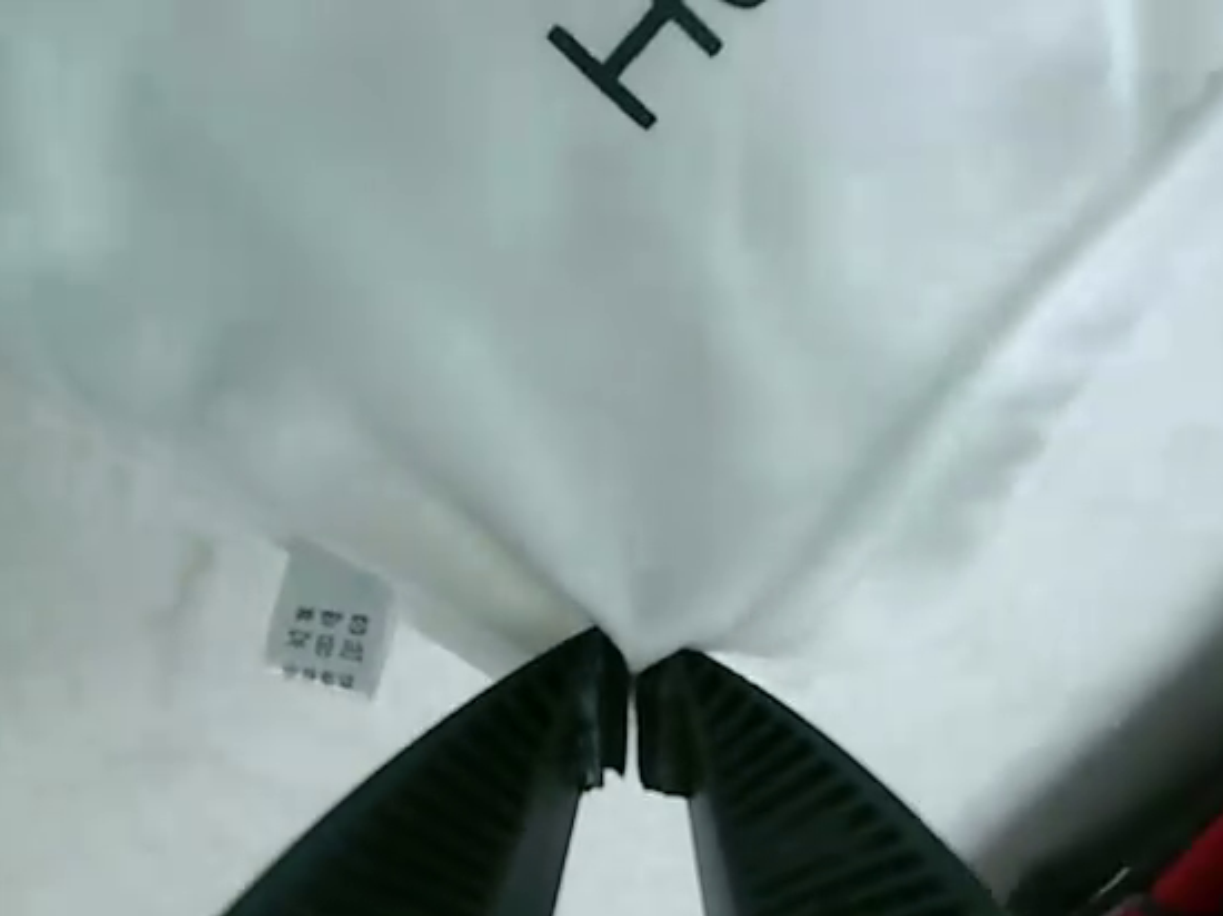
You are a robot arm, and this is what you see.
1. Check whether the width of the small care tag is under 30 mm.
Yes.
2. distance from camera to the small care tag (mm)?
177
